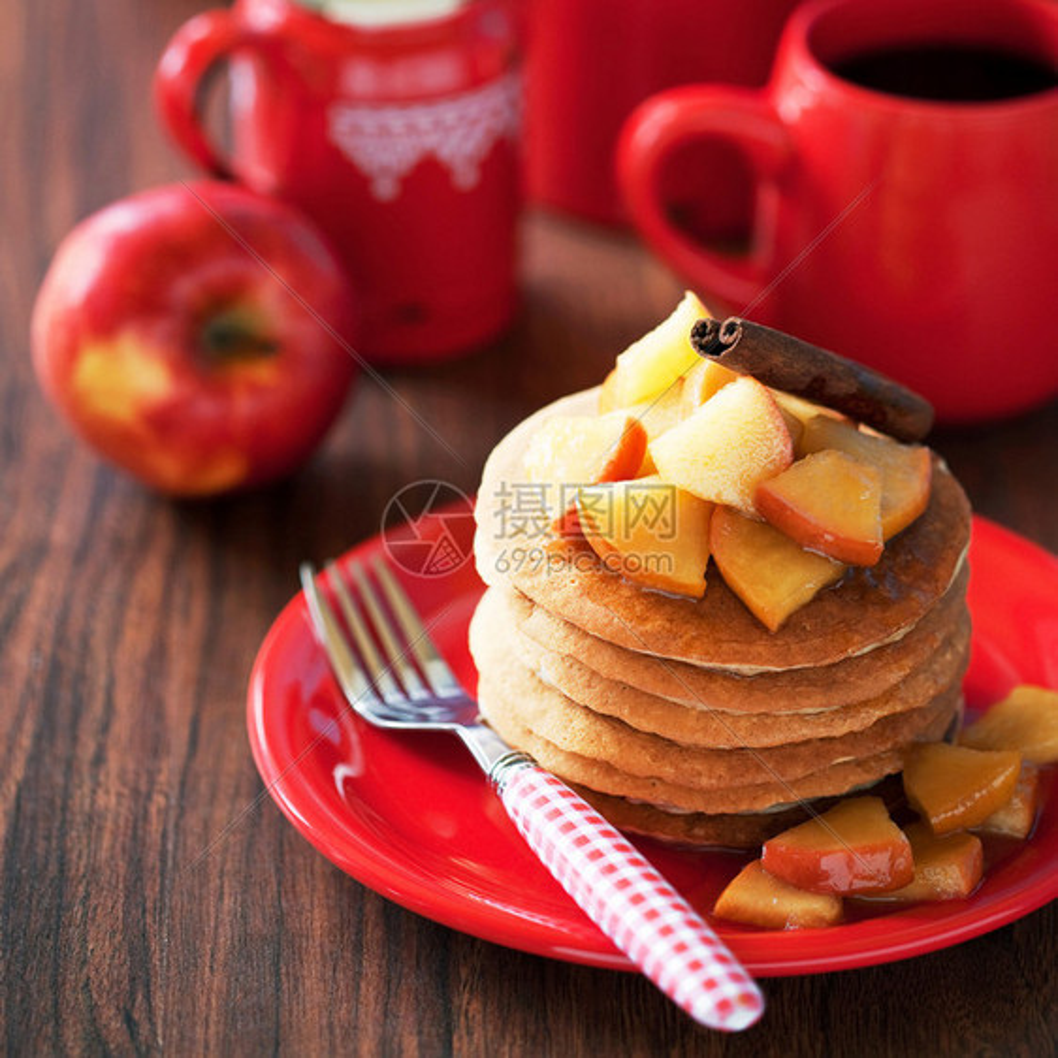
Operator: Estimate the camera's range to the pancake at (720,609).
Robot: 0.465 meters.
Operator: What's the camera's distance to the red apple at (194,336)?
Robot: 0.595 meters.
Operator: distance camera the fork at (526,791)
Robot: 0.475 meters.
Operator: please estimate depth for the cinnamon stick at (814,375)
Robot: 0.490 meters.
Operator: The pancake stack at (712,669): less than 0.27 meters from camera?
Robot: No.
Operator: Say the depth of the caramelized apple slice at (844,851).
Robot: 0.459 meters.
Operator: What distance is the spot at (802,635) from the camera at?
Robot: 0.462 meters.
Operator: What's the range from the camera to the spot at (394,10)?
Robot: 0.621 meters.
